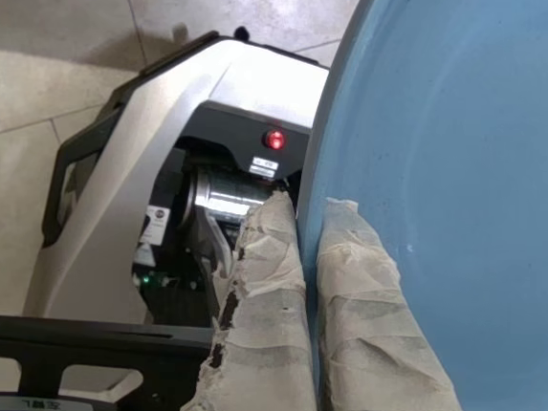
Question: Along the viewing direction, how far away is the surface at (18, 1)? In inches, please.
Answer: Somewhere near 38 inches.

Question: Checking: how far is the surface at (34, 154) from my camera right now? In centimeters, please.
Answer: Roughly 104 centimeters.

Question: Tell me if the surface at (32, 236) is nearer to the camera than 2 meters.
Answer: yep

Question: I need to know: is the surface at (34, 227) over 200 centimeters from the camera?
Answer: nope

